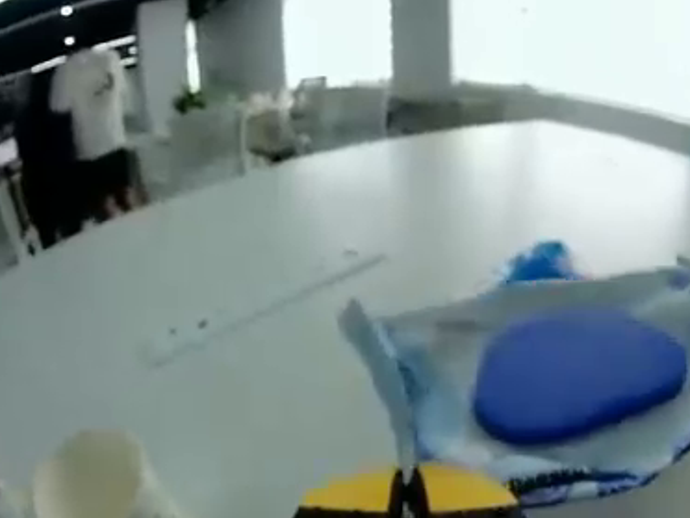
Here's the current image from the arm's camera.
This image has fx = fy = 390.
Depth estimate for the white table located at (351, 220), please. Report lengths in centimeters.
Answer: That's 59 centimeters.
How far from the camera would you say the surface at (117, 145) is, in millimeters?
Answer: I'd estimate 1978 millimeters.
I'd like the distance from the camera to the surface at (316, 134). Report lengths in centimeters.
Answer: About 250 centimeters.
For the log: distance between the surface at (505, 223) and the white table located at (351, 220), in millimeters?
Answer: 226 millimeters or so.
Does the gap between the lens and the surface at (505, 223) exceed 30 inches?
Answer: no
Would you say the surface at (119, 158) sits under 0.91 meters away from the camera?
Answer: no
